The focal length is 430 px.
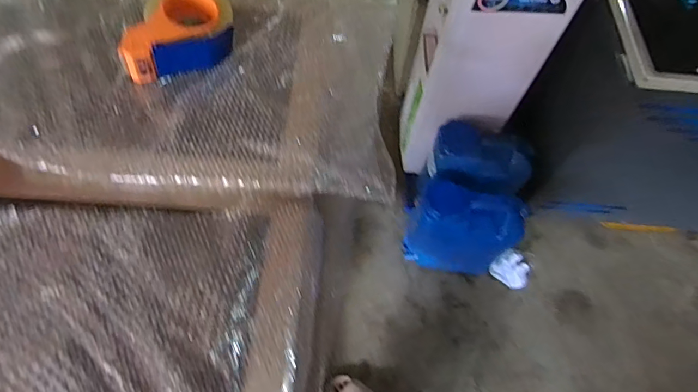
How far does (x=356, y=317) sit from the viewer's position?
1.485 meters

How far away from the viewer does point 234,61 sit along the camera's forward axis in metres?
0.640

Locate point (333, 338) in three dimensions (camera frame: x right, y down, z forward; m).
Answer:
(-0.051, 0.476, 1.446)

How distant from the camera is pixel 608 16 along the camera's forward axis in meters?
1.104

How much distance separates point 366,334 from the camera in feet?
4.819

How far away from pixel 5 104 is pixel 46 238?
205 millimetres

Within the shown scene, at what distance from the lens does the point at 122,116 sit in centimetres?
58.4

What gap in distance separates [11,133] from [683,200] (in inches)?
77.05

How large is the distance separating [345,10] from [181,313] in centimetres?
50.7

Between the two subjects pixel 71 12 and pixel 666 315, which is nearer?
pixel 71 12

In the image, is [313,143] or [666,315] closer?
[313,143]

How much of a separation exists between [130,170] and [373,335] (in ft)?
3.656

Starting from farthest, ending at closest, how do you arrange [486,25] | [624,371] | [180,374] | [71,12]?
[624,371], [486,25], [71,12], [180,374]

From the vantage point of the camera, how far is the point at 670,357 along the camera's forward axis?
149.0 cm

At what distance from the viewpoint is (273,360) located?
0.465 meters

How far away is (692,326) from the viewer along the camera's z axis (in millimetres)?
1528

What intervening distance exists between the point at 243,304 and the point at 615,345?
1.549 m

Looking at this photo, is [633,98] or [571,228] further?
[571,228]

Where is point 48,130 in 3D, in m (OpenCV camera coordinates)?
(-0.387, -0.084, 0.553)

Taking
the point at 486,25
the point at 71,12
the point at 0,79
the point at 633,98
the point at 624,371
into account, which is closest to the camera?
the point at 0,79

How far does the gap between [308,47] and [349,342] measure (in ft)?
3.529

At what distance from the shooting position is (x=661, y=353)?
4.924ft

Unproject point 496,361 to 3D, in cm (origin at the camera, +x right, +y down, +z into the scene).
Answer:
(50.5, 56.6, 147.7)
